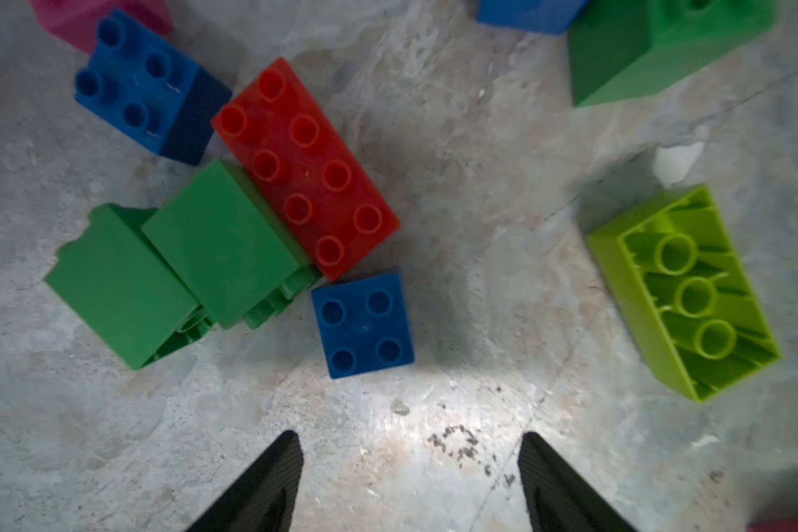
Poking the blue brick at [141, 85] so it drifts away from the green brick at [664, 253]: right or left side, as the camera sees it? right
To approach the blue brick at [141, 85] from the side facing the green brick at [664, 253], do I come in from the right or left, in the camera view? right
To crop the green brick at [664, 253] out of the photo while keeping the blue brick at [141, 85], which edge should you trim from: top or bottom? bottom
